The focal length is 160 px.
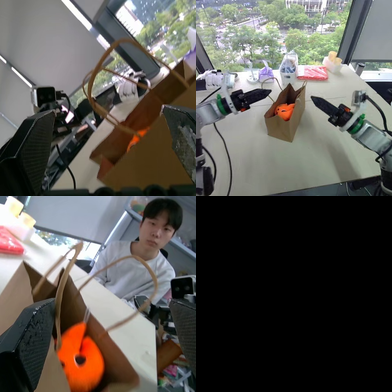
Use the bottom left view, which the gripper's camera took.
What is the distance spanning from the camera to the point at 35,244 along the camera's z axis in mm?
692

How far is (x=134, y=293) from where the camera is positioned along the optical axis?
94.5 centimetres

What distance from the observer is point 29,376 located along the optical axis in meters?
0.064

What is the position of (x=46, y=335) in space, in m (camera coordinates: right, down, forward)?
(-0.027, 0.022, 0.085)

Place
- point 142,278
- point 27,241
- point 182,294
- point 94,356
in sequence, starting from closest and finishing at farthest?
point 94,356, point 182,294, point 27,241, point 142,278

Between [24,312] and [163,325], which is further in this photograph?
[163,325]

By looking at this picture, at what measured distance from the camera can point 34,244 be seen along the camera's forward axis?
68.4cm

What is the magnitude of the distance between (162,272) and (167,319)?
670mm

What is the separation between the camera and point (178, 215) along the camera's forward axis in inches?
30.07

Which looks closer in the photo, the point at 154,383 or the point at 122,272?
the point at 154,383

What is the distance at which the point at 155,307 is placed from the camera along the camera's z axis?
0.941 ft

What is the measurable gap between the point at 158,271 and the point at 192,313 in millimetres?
859

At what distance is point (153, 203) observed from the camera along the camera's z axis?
2.546 feet

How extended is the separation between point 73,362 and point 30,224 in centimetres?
59.8

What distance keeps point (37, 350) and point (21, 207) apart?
0.695 m

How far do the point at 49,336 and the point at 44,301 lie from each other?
0.020 metres

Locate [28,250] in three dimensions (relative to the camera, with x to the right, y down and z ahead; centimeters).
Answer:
(-26.7, -17.0, 61.7)

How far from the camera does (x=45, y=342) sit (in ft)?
0.269

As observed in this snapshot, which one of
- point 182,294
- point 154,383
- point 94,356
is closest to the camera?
point 94,356

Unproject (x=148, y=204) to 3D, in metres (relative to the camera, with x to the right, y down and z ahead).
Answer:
(0.250, -0.445, 0.793)

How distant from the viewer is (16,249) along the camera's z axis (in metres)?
0.512

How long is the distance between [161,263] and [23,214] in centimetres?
70.3

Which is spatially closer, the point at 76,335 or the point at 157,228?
the point at 76,335
